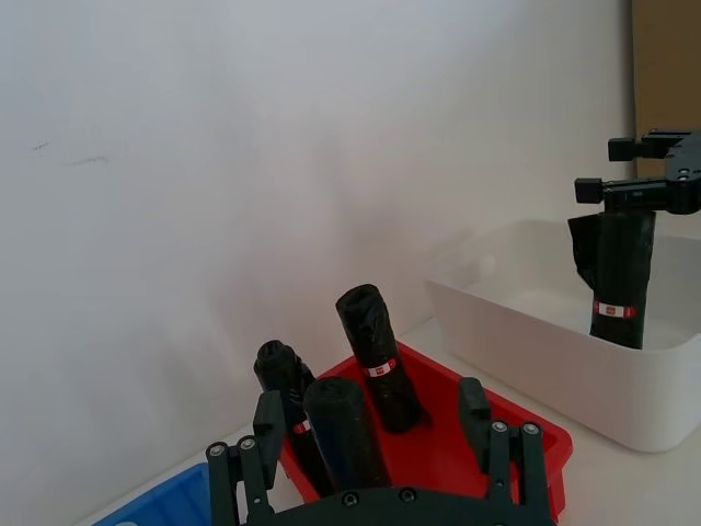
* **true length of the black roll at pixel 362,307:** 6in
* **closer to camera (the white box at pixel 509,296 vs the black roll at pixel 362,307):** the black roll
